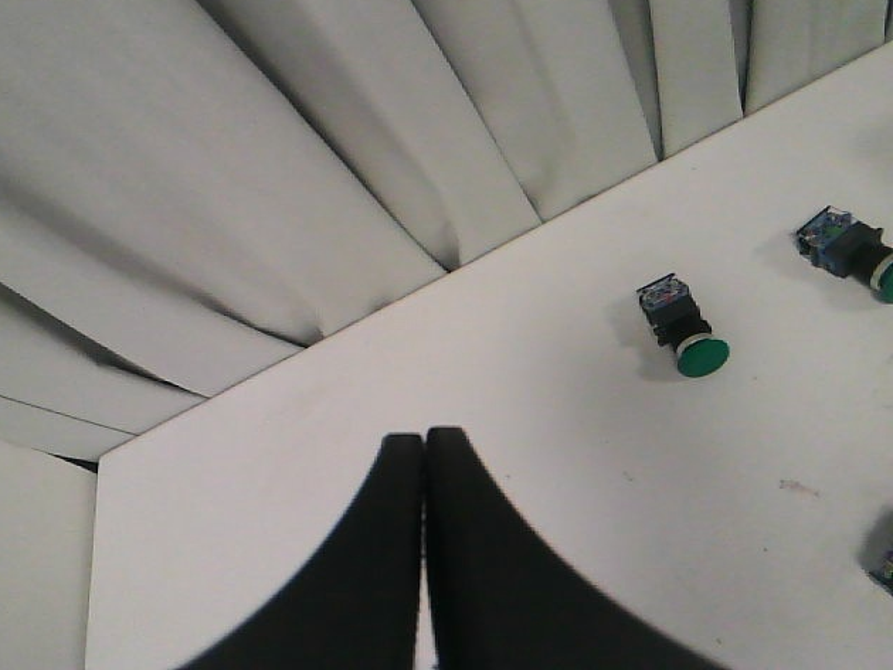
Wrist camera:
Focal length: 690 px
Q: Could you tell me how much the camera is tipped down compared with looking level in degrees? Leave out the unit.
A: 52
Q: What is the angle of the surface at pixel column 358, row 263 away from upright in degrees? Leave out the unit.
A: 9
